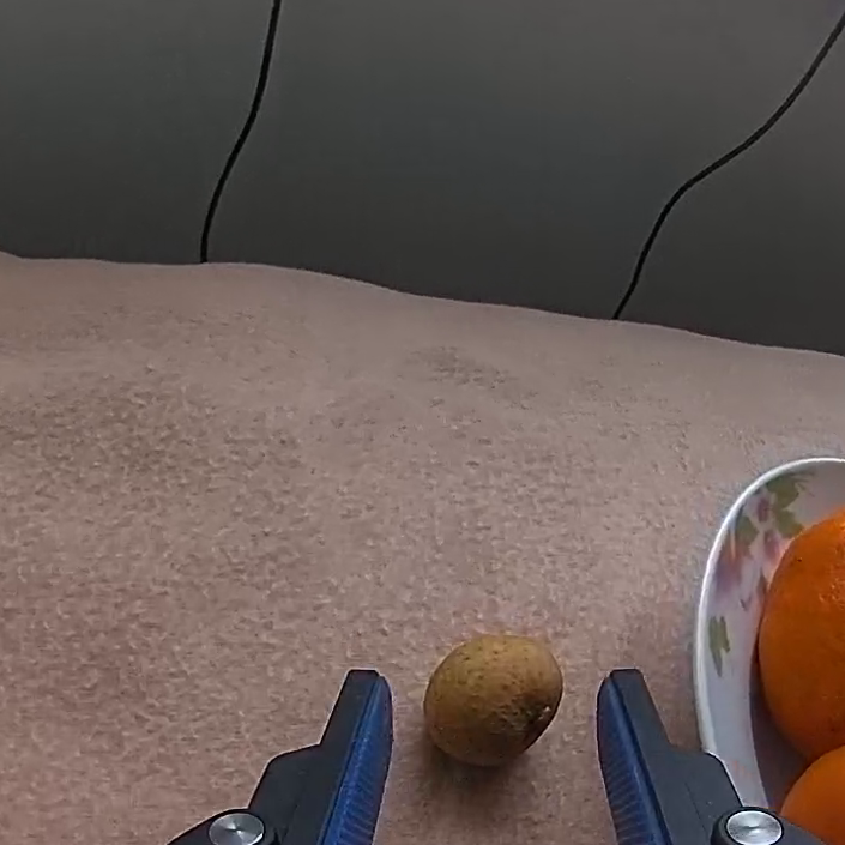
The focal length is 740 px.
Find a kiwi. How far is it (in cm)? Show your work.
Position in the image: (493, 699)
Endpoints: (423, 701), (560, 701)
Size in pixels = 560 - 423 = 137 px
Actual size ~ 2.6 cm
Depth = focal length * actual size / size in pixels = 740 * 2.6 / 137 = 14.0 cm
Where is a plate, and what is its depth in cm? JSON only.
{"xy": [719, 591], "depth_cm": 15.9}
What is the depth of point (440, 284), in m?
0.395
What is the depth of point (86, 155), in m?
0.277
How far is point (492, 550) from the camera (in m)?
0.180
